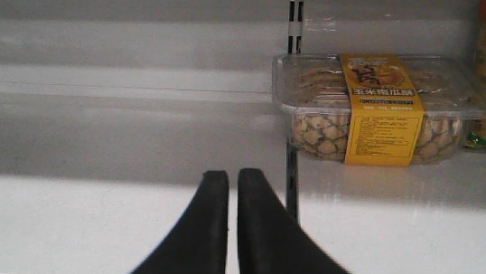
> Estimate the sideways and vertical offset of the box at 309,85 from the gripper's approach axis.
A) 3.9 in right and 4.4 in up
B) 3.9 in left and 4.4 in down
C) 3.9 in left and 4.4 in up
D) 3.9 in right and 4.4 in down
D
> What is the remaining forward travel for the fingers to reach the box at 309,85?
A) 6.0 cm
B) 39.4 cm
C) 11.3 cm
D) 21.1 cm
B
